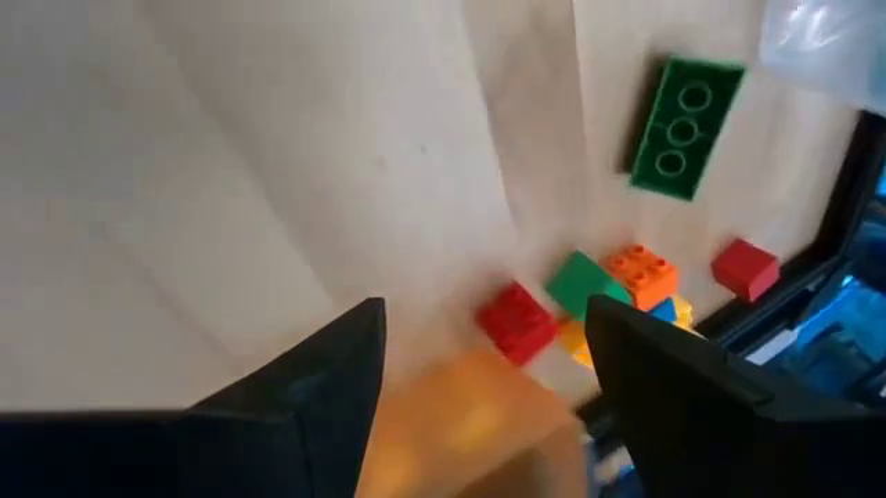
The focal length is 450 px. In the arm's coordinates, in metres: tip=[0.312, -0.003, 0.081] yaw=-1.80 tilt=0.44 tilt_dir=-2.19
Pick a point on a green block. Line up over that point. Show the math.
Green block: at (699, 83)
Spot straight below the gripper: (376, 190)
Error right in the picture ≈ 0.149 m
Error up in the picture ≈ 0.035 m
Picture right, in the arm's axes = (cos(yaw), sin(yaw)) = (cos(-1.80), sin(-1.80)) = (-0.227, -0.974)
Picture up, in the arm's axes = (-sin(yaw), cos(yaw)) = (0.974, -0.227)
Move = error right × picture right + error up × picture up = 0.149 × (-0.227, -0.974) + 0.035 × (0.974, -0.227) = (0.000, -0.153) m
New position = tip + move = (0.312, -0.003) + (0.000, -0.153) = (0.312, -0.156) m
Distance to move = √(0.000² + (-0.153)²) = 0.153 m
Already lined up (within 0.02 m)? 0.153 ≥ 0.02, so no
